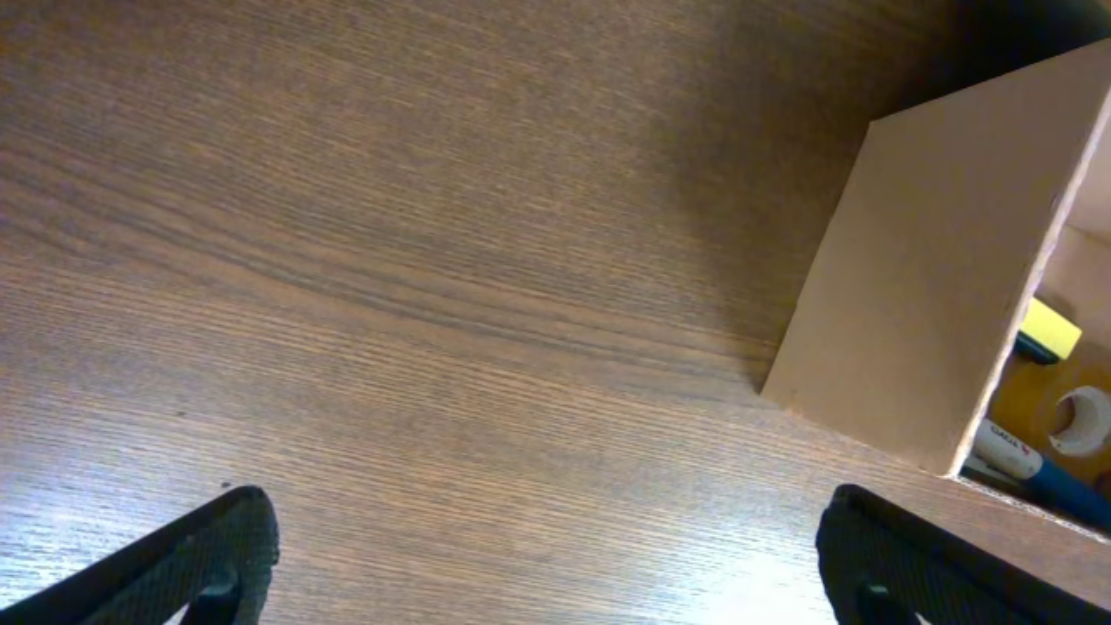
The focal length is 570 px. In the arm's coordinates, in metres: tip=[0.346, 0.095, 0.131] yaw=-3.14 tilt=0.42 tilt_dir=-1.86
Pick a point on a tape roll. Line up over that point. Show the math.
Tape roll: pixel (1051, 407)
Going straight down, the gripper lands at: (511, 373)
Gap right in the image ≈ 0.263 m
Gap up in the image ≈ -0.018 m
Image right, in the arm's axes = (cos(yaw), sin(yaw)) = (cos(-3.14), sin(-3.14)) = (-1.000, -0.002)
Image up, in the arm's axes = (-sin(yaw), cos(yaw)) = (0.002, -1.000)
Move = gap right × image right + gap up × image up = 0.263 × (-1.000, -0.002) + (-0.018) × (0.002, -1.000) = (-0.263, 0.017) m
New position = tip + move = (0.346, 0.095) + (-0.263, 0.017) = (0.083, 0.112) m
Distance to move = √((-0.263)² + 0.017²) = 0.264 m
Lined up before moving (within 0.02 m)? 0.264 ≥ 0.02, so no
